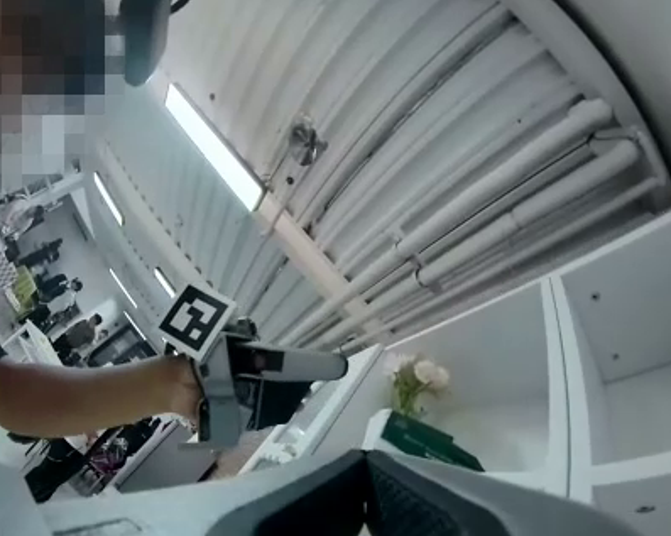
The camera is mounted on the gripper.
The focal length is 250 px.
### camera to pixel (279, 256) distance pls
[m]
2.474m

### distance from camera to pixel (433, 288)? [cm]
120.4cm

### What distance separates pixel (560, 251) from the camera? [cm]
83.4cm

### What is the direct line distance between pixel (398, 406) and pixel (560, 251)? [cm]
96.9cm

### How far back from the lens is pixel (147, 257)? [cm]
412.1cm

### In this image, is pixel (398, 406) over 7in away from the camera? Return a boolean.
True

